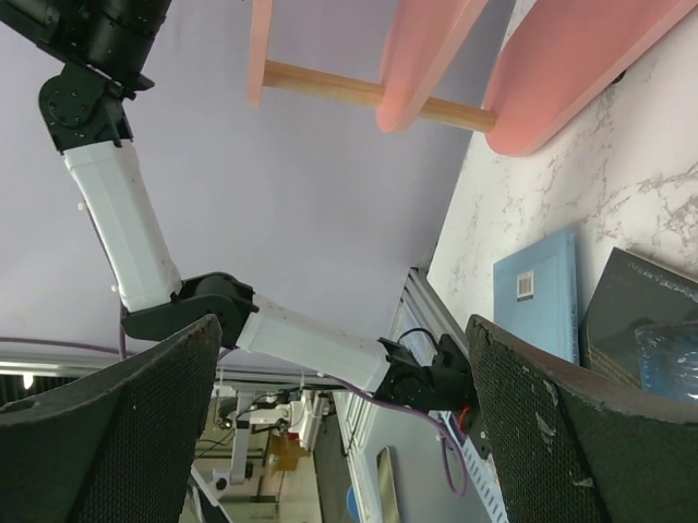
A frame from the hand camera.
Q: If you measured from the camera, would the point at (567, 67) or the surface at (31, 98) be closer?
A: the point at (567, 67)
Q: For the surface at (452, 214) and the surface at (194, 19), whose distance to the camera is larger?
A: the surface at (452, 214)
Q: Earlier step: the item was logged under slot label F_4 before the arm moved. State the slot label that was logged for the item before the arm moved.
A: F_4
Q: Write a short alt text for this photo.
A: A wrist camera view shows a black and white robot arm beside a marble-patterned surface holding a pink object with a wooden rod and some boxes.
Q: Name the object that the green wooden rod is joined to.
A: The rod is a natural wood colour, not green; it joins the pink panels.
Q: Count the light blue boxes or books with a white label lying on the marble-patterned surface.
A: One
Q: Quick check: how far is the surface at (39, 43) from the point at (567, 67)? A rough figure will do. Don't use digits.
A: twenty-one inches
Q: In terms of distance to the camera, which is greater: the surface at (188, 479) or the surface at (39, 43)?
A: the surface at (39, 43)
